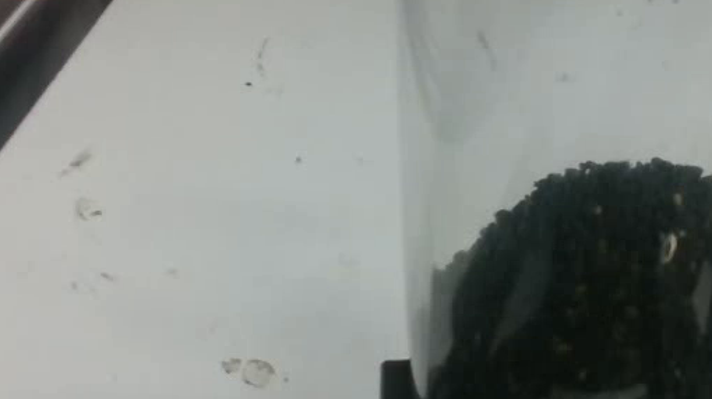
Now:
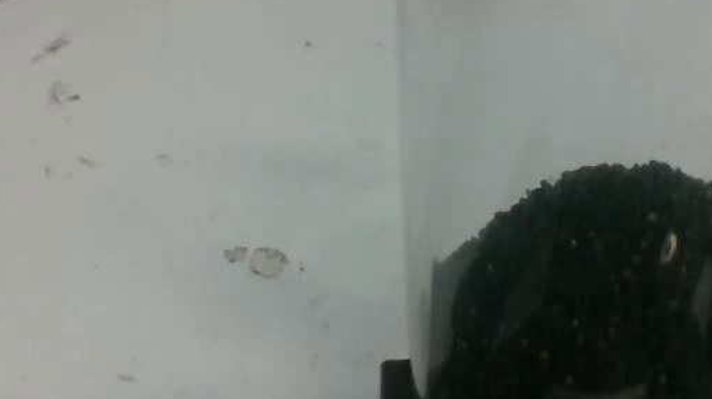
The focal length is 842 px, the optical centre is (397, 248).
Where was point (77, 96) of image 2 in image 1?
[99, 212]
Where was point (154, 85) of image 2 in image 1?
[164, 201]
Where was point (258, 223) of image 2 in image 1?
[251, 336]
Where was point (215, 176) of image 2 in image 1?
[215, 290]
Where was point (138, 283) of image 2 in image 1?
[150, 392]
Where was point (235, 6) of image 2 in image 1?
[236, 120]
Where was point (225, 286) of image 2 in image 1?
[222, 395]
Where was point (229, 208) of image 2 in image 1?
[227, 321]
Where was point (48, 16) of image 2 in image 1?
[72, 130]
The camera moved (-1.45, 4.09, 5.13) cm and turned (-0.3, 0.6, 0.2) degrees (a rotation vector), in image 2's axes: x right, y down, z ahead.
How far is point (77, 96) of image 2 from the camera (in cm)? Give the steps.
Same point in image 1: (99, 212)
Lens distortion: small
Corrected for the turn = (99, 212) rotated by (0.3, -0.6, -0.2) degrees = (89, 208)
Disparity in y = 208 - 96 = 112 px
Pixels from centre = 208 - 248 = -40 px
Depth = (focal length × move down - pixels from centre × move ahead) / disparity = (842 × 4.09 - (-40) × 5.13) / 112 = (3443.78 - (-205.2)) / 112 = 3648.98 / 112 = 32.6 cm
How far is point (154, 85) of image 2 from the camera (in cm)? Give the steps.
Same point in image 1: (164, 201)
Lens distortion: small
Corrected for the turn = (164, 201) rotated by (0.3, -0.6, -0.2) degrees = (154, 197)
Disparity in y = 197 - 85 = 112 px
Pixels from centre = 197 - 248 = -51 px
Depth = (focal length × move down - pixels from centre × move ahead) / disparity = (842 × 4.09 - (-51) × 5.13) / 112 = (3443.78 - (-261.63)) / 112 = 3705.41 / 112 = 33.1 cm
